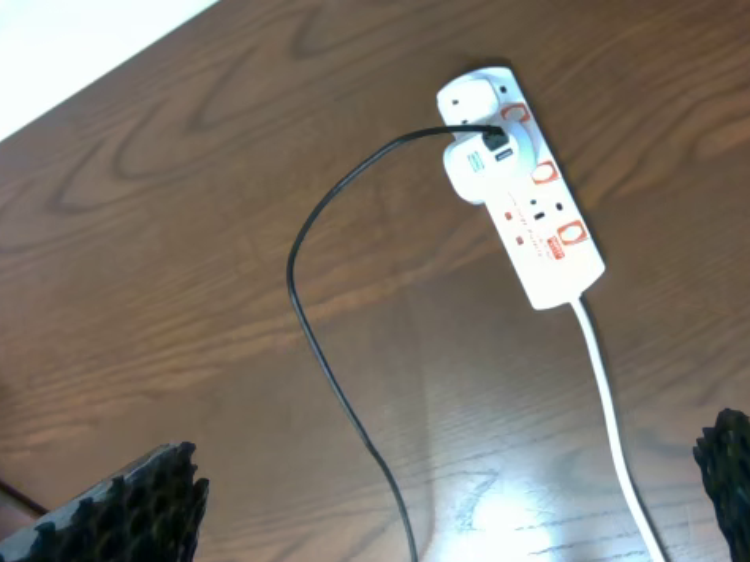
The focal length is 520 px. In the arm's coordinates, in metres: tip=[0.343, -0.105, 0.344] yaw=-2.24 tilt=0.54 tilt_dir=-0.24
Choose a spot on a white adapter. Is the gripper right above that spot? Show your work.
White adapter: pixel (503, 171)
Spot straight below the gripper: (533, 349)
Error right in the image ≈ -0.018 m
Error up in the image ≈ 0.137 m
Image right, in the arm's axes = (cos(yaw), sin(yaw)) = (cos(-2.24), sin(-2.24)) = (-0.620, -0.784)
Image up, in the arm's axes = (-sin(yaw), cos(yaw)) = (0.784, -0.620)
Move = error right × image right + error up × image up = -0.018 × (-0.620, -0.784) + 0.137 × (0.784, -0.620) = (0.119, -0.071) m
Goal = tip + move = (0.343, -0.105) + (0.119, -0.071) = (0.462, -0.176) m
Distance to move = √(0.119² + (-0.071)²) = 0.139 m
Lined up (within 0.02 m)? 0.139 ≥ 0.02, so no
